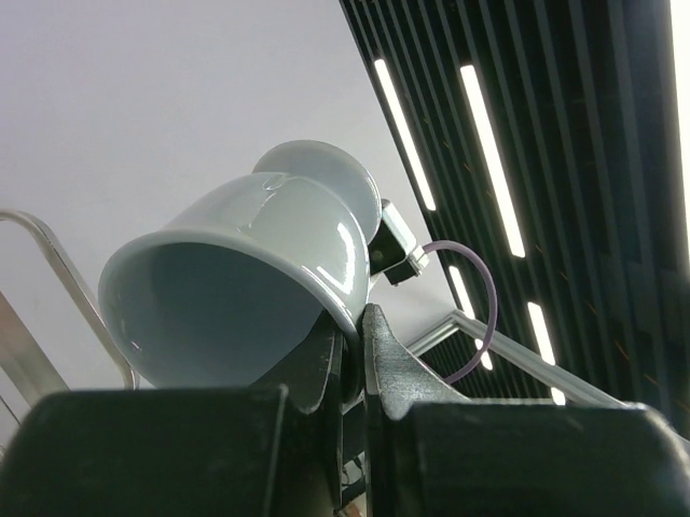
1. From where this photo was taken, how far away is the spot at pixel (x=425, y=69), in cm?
About 247.1 centimeters.
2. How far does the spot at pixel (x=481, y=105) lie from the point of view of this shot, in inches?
About 87.0 inches.
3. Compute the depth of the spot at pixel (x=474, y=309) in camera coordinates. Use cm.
About 350.3 centimeters.
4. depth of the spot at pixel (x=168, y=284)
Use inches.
About 5.9 inches.
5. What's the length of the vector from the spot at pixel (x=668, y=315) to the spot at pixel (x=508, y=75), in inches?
About 51.9 inches.
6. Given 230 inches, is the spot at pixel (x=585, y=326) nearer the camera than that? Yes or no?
Yes.
